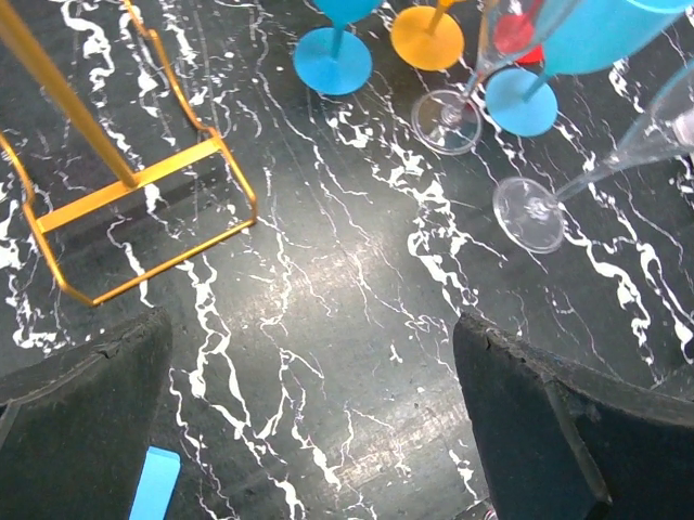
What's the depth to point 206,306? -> approximately 14.7in
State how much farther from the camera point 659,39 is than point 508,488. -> approximately 16.3in
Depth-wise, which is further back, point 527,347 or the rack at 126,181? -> the rack at 126,181
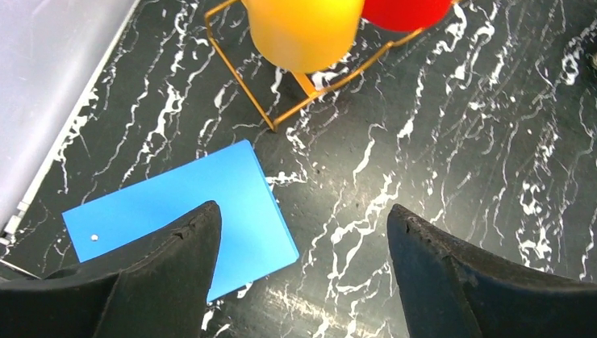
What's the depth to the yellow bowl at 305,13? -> approximately 7.9in
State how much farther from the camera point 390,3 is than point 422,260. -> approximately 5.5in
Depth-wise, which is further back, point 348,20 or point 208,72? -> point 208,72
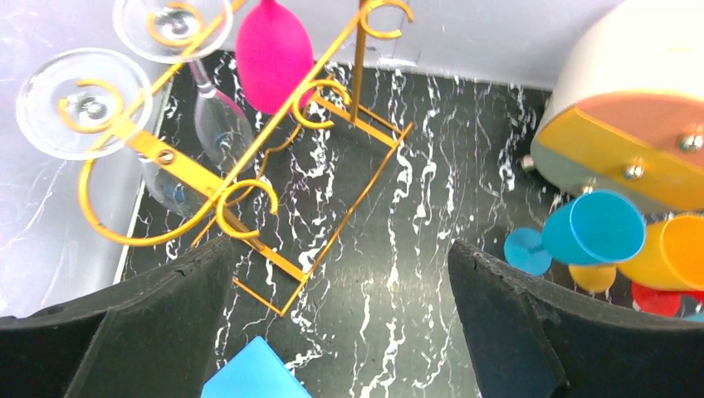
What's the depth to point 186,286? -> approximately 4.1in
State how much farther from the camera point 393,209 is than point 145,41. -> approximately 13.2in
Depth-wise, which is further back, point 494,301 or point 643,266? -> point 643,266
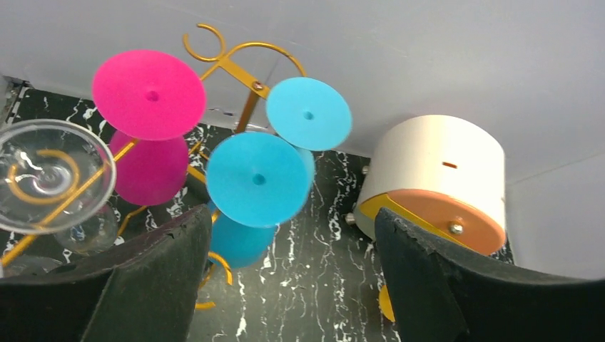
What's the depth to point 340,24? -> approximately 16.2in
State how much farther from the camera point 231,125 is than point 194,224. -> approximately 19.3in
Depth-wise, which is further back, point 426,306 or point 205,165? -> point 205,165
